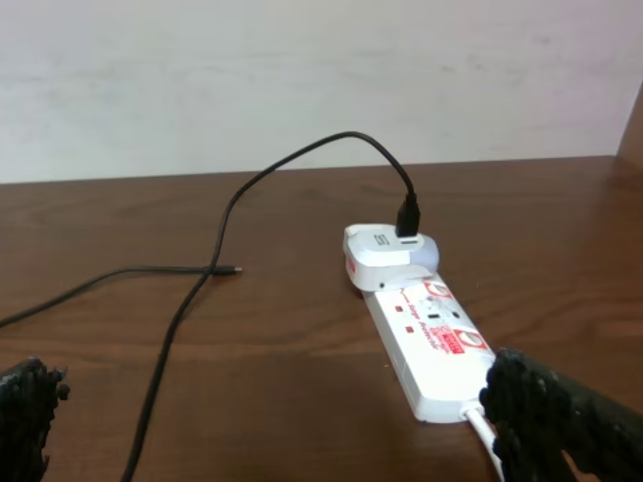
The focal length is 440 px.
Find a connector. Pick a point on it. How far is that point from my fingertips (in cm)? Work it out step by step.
Where the fingertips would meet: pixel (258, 398), depth ≈ 9.5 cm
Connector: pixel (407, 213), depth ≈ 34.3 cm
Forward = object depth - fingertip depth = 34.3 - 9.5 = 24.8 cm
Right of the fingertips ≈ 11.7 cm
Down from the fingertips ≈ -5.5 cm
Distance = √(forward² + right² + down²) = √(24.8² + 11.7² + (-5.5)²) = 28.0 cm
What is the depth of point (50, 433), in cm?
27.3
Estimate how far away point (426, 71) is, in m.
0.559
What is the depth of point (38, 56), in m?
0.519
